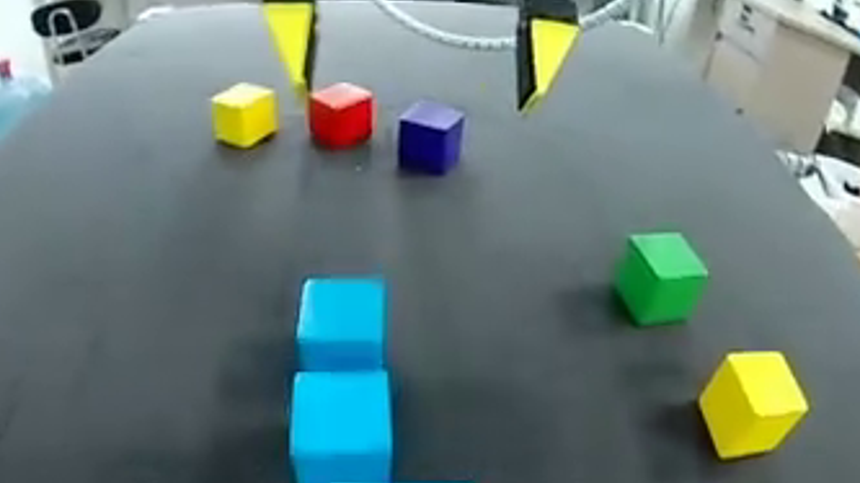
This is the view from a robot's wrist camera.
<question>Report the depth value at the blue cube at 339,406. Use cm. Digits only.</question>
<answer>16.5</answer>
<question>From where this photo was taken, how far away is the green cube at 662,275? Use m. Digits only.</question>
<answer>0.214</answer>
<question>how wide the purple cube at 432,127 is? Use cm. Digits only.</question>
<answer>3.6</answer>
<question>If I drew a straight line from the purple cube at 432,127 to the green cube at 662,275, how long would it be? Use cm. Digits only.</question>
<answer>15.4</answer>
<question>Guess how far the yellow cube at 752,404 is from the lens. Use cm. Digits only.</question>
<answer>16.5</answer>
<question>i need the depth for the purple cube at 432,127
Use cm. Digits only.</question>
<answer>29.9</answer>
